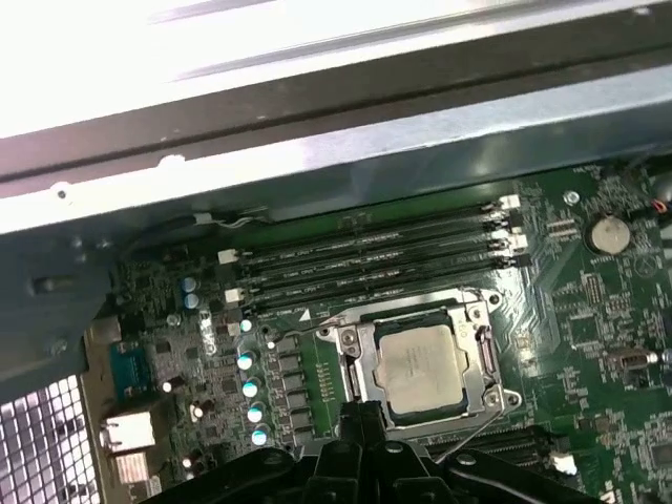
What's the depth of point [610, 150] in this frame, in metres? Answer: 0.207 m
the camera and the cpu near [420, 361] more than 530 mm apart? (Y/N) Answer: N
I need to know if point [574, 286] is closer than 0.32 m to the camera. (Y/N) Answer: Y
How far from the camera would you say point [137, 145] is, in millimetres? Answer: 81 mm
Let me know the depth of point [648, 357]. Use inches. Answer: 8.3 in
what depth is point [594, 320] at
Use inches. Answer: 8.9 in
